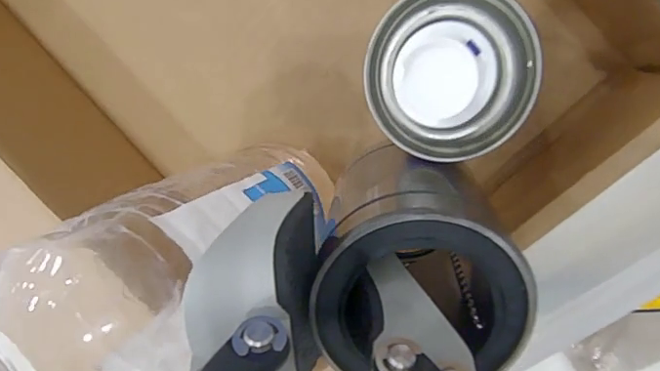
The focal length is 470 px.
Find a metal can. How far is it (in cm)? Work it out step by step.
Location: (453, 61)
Opposite edges: (364, 70), (541, 70)
Size in pixels = 541 − 364 = 177 px
Actual size ≈ 4.1 cm
Distance = focal length × actual size / size in pixels = 470 × 4.1 / 177 = 10.9 cm
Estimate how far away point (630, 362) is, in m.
0.22
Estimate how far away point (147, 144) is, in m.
0.26
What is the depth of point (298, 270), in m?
0.12
